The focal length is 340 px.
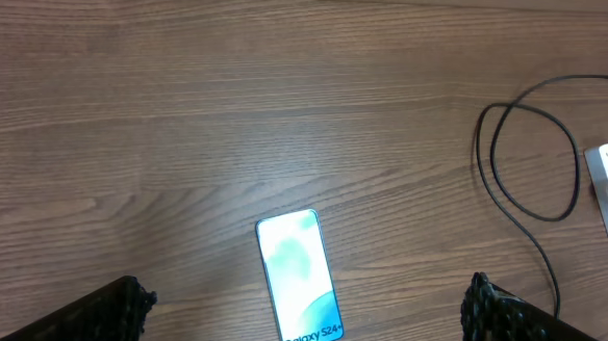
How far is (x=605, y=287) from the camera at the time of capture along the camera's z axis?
0.52 metres

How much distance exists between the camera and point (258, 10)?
1.513ft

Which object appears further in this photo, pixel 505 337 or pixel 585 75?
pixel 585 75

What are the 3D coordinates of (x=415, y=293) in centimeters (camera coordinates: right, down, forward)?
(14.7, 16.2, 43.8)

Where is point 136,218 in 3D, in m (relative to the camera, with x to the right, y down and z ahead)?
(-0.186, 0.054, 0.377)

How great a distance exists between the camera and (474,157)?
1.640 feet

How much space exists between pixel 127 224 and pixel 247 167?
14.7cm

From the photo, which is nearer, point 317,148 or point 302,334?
point 302,334

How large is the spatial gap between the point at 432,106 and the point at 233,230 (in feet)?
1.10

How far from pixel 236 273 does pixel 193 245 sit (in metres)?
0.06

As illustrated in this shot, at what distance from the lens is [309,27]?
1.557ft

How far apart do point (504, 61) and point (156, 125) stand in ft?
1.77

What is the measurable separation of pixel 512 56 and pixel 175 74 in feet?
1.73

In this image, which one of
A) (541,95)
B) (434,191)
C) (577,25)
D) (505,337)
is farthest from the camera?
(577,25)

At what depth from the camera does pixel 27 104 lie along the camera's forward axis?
0.37 m

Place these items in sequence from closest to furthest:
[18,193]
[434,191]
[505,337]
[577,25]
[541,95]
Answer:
[505,337] → [18,193] → [434,191] → [541,95] → [577,25]

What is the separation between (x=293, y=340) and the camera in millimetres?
383

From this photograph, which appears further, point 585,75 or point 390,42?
point 585,75

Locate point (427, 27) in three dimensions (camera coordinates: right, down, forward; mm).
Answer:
(192, -222, 524)

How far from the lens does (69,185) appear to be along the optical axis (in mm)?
368

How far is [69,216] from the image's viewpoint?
1.187 ft

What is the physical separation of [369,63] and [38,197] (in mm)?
436

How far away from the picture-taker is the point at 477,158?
1.640 feet
